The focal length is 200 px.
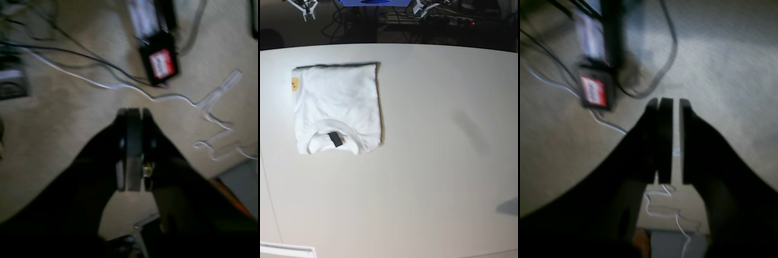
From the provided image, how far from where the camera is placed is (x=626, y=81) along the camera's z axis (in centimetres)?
66.8

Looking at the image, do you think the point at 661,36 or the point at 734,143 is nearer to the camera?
the point at 661,36

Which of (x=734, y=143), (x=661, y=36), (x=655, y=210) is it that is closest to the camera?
(x=661, y=36)

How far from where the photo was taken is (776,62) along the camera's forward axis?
566 millimetres

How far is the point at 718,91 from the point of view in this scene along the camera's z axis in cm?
65.7

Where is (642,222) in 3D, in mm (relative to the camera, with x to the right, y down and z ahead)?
(-40, 641, 1357)

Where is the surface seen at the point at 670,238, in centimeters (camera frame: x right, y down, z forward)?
(16.2, 80.0, 141.5)

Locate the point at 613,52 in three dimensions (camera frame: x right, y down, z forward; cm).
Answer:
(-9.2, -20.5, 54.3)

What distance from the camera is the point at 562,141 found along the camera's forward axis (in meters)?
0.891

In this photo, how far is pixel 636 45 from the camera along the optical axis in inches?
23.13

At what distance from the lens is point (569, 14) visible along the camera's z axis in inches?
21.56

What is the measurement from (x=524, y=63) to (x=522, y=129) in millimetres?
304

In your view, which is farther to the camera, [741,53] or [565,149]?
[565,149]

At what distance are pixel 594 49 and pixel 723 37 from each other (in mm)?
361

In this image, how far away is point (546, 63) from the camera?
654 mm

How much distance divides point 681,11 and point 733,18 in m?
0.143

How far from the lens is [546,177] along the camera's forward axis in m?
1.079

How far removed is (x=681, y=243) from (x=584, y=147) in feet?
3.403

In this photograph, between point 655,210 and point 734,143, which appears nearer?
point 734,143

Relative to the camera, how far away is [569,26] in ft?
1.874

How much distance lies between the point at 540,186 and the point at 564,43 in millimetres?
850

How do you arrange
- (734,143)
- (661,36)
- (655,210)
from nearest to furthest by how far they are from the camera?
(661,36) → (734,143) → (655,210)

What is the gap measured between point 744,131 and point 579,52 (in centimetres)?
65.7
